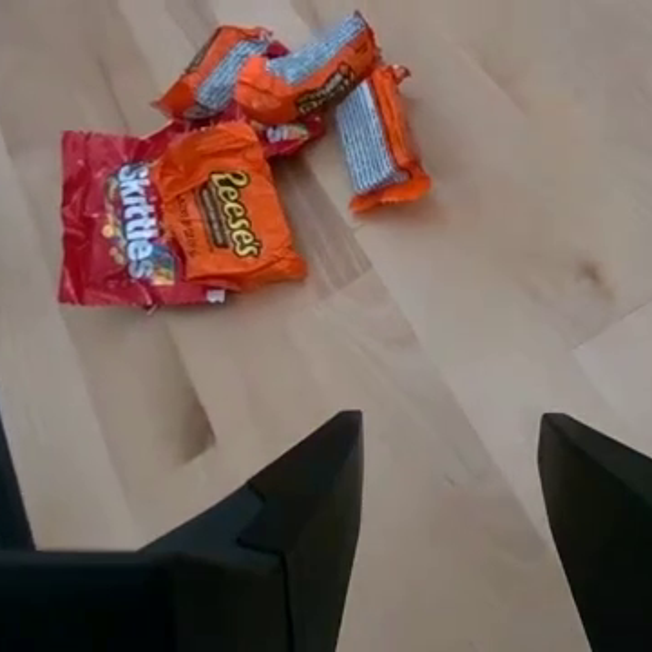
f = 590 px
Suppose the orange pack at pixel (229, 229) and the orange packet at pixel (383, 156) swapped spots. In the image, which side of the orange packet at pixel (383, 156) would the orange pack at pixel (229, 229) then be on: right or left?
right

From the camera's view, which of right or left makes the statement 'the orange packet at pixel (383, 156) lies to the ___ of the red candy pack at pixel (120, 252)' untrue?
left

